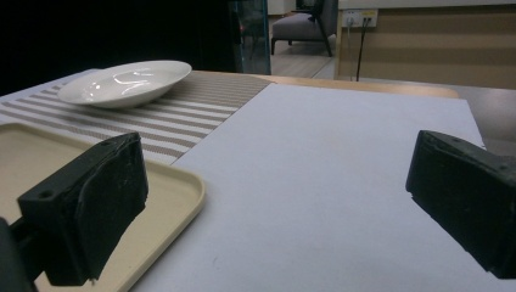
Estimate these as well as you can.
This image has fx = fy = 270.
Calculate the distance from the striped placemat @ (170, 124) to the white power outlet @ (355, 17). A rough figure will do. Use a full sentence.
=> The distance of the striped placemat @ (170, 124) from the white power outlet @ (355, 17) is about 134 cm.
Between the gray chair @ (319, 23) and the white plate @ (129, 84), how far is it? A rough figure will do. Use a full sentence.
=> In the real scene, the white plate @ (129, 84) and the gray chair @ (319, 23) are separated by 303 cm, point to point.
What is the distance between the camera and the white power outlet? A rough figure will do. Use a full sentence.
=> The distance from the camera to the white power outlet is 136 cm.
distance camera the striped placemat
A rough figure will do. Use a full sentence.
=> The camera is separated from the striped placemat by 36 cm.
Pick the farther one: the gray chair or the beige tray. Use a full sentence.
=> Of the gray chair and the beige tray, the camera is farther from the gray chair.
